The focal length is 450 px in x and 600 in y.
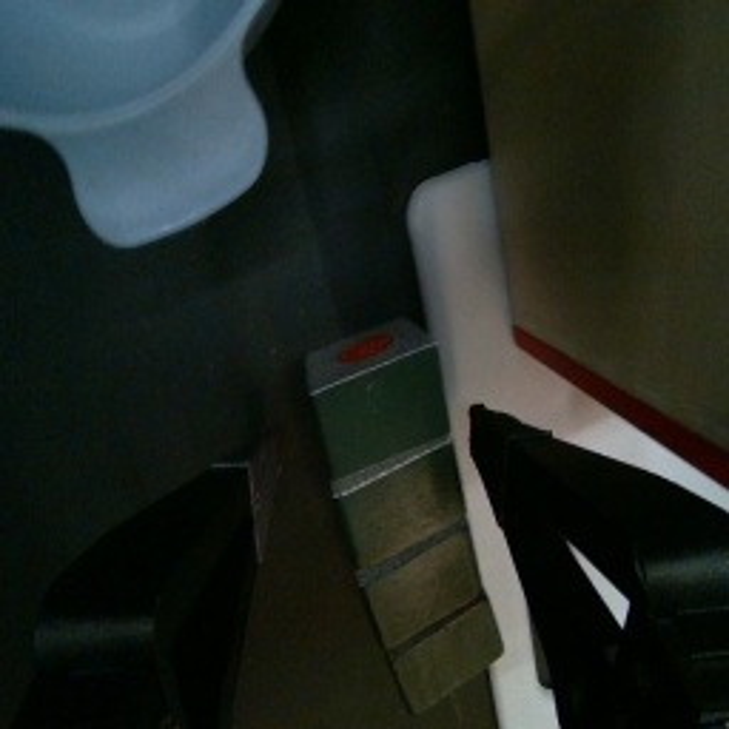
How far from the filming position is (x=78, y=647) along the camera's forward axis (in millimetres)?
68

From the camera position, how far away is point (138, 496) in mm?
162

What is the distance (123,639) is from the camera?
0.07 metres

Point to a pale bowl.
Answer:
[160, 129]

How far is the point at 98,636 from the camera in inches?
2.69

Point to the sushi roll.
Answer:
[391,471]

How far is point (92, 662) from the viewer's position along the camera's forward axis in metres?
0.07

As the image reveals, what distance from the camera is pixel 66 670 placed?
0.07 metres

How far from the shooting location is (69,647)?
0.07 meters

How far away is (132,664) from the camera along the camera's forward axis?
0.07 meters
